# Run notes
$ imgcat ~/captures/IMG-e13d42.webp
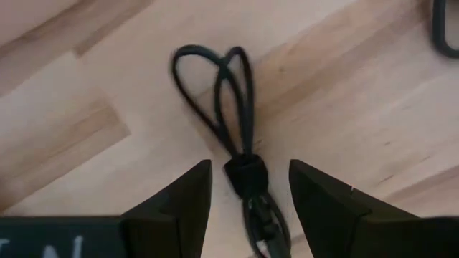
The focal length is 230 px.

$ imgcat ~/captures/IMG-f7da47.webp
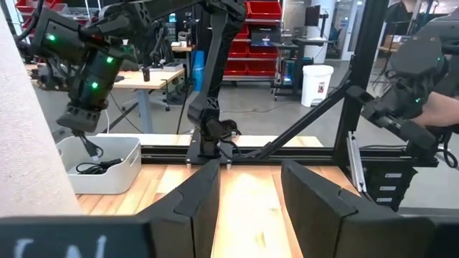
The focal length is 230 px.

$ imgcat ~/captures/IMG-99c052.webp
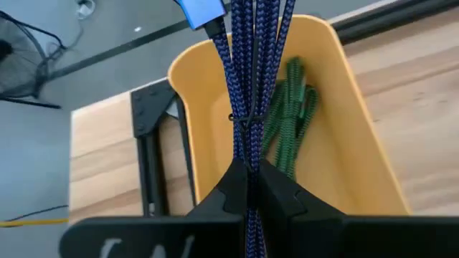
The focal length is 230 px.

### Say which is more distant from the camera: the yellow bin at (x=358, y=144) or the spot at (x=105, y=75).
spot at (x=105, y=75)

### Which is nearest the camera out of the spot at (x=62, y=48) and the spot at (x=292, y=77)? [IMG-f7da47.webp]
spot at (x=62, y=48)

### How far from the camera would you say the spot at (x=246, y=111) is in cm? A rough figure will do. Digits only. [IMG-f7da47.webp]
335

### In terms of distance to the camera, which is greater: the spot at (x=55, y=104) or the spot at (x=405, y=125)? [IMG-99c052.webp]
spot at (x=55, y=104)

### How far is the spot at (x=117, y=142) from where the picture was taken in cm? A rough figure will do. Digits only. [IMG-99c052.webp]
30

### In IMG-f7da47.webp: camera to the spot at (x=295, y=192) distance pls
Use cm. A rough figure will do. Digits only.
9

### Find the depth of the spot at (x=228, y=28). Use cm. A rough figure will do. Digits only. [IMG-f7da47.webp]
53

